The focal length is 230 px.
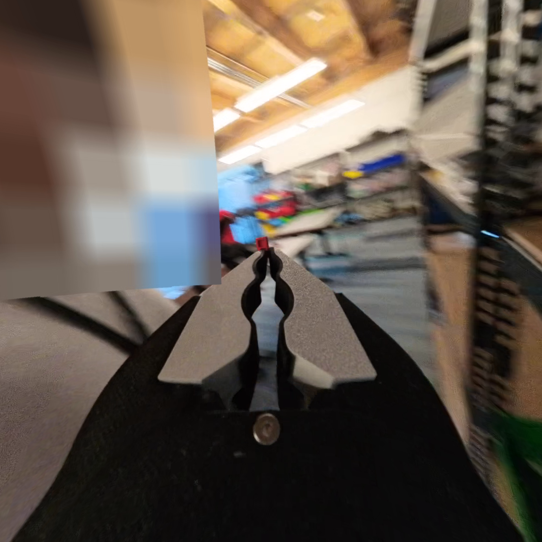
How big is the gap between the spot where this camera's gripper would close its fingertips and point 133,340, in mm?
263

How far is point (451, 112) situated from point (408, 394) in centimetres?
96.4

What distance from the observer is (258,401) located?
1.602 m

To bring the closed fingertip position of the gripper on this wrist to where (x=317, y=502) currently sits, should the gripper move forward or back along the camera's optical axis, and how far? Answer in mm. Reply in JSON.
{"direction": "back", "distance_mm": 113}

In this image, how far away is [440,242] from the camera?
1.778 meters

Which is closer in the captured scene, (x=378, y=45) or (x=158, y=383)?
(x=158, y=383)

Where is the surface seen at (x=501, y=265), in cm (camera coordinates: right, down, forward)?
(35.0, -0.8, 34.5)

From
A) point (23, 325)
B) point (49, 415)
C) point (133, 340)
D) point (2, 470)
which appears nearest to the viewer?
point (2, 470)

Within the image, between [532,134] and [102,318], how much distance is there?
613mm

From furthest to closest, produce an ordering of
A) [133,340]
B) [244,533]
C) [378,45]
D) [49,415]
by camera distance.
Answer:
[378,45], [133,340], [49,415], [244,533]

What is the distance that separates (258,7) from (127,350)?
4.018 m

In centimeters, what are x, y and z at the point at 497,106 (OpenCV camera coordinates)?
(33.1, -24.1, 33.2)

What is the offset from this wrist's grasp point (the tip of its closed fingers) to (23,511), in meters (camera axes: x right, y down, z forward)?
(-0.188, 0.196, 0.020)

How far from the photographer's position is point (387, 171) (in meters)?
4.886

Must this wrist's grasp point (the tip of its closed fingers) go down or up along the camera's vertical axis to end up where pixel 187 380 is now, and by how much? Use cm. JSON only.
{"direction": "down", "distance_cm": 4.4}

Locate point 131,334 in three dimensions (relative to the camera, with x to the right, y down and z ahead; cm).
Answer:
(-19.1, 8.7, 31.2)

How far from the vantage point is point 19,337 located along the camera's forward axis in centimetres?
22.6

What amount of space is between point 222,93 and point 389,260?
4.590 m

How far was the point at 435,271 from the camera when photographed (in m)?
1.277

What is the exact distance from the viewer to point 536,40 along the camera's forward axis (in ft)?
0.883

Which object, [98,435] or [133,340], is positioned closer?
[98,435]

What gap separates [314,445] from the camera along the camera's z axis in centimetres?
4.8

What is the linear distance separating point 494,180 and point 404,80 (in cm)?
579.6

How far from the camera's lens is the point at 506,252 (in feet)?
1.087

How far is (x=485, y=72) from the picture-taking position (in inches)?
13.31

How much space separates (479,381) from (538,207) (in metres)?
0.394

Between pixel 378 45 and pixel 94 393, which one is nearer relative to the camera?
pixel 94 393
